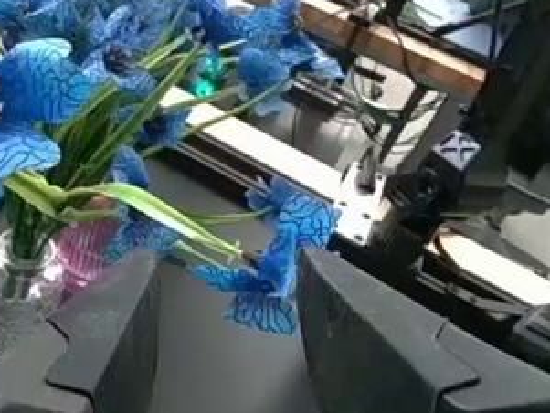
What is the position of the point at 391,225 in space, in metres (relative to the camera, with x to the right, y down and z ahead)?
(0.127, 0.021, 0.693)

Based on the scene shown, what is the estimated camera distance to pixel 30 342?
0.216ft

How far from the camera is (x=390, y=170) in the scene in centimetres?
83.4

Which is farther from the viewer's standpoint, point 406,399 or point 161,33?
point 161,33

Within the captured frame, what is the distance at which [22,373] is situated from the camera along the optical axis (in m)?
0.059

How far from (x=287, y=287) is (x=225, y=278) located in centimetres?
1.3

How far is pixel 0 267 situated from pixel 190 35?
0.649 feet

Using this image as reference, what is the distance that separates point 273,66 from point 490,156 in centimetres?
44.3

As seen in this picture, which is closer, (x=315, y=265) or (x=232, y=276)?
(x=315, y=265)

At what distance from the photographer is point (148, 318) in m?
0.085

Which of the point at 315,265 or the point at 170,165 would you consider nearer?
the point at 315,265

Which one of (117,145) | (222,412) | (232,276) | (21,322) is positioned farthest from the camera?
(222,412)

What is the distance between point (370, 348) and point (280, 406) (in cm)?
44.4

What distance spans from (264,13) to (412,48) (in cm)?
150.1

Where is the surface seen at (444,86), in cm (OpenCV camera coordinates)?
(44.2, -31.9, 163.7)

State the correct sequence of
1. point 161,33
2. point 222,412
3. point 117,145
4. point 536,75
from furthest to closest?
point 536,75 > point 222,412 > point 161,33 > point 117,145

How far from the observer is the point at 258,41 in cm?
22.9

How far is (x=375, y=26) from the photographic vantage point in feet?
5.513

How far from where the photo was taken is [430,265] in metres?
0.730

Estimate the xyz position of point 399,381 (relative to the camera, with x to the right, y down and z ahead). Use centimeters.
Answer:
(1.4, 2.0, 7.0)

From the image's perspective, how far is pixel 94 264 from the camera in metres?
0.493

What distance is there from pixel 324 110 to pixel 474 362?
2705 millimetres

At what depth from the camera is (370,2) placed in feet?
5.750
